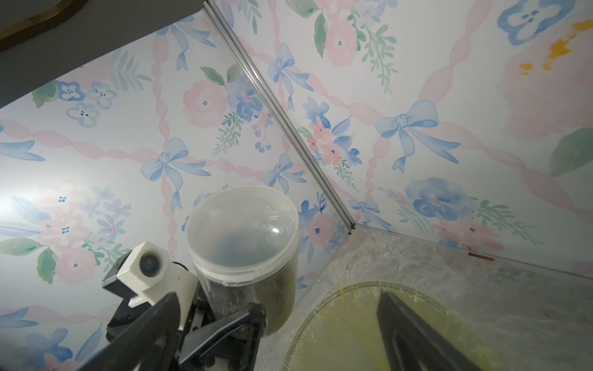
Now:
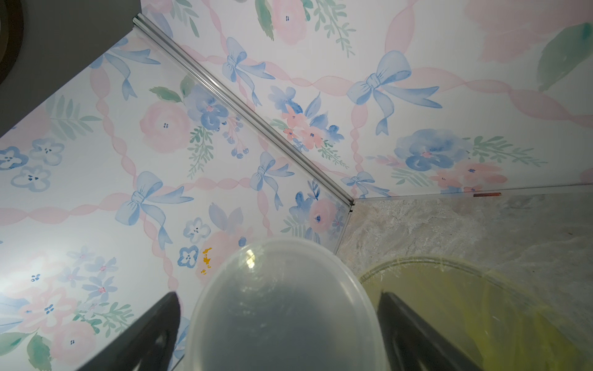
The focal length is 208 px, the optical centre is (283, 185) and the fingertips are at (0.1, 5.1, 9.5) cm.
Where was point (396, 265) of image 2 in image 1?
[377, 286]
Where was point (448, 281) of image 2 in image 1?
[419, 309]
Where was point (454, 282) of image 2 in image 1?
[423, 311]
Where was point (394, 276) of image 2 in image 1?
[373, 295]
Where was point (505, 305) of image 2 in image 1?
[459, 341]
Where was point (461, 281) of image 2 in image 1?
[430, 314]
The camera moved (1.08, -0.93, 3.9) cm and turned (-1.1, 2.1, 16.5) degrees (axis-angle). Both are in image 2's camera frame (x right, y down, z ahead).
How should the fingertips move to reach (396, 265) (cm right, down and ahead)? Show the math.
In image 1: (377, 286)
Lens distortion: small, but non-square pixels can throw off triangulation
Depth ≈ 28.7 cm
Right of the camera ≈ 15.6 cm
Down from the camera ≈ 10.3 cm
From the fingertips = (right, down, depth) − fingertips = (15.6, 10.3, 28.7) − (0.1, 5.1, 9.5) = (15.5, 5.2, 19.2) cm
Between the fingers? no
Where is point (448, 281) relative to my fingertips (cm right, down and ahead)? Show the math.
In image 1: (419, 309)
Lens distortion: small, but non-square pixels can throw off triangulation
Depth ≈ 24.1 cm
Right of the camera ≈ 19.2 cm
Down from the camera ≈ 10.4 cm
From the fingertips = (right, down, depth) − fingertips = (19.2, 10.4, 24.1) − (0.1, 5.1, 9.5) = (19.1, 5.3, 14.6) cm
Between the fingers? no
